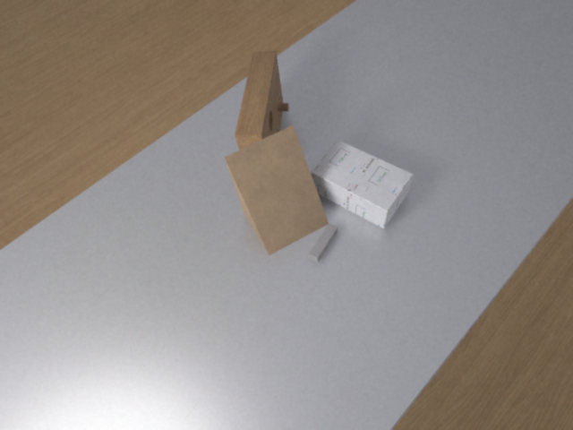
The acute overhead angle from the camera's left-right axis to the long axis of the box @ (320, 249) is 57°.
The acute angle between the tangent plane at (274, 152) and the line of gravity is 33°.
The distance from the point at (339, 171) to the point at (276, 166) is 10.7 centimeters.
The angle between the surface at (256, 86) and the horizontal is 0°.
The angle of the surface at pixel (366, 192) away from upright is 90°.
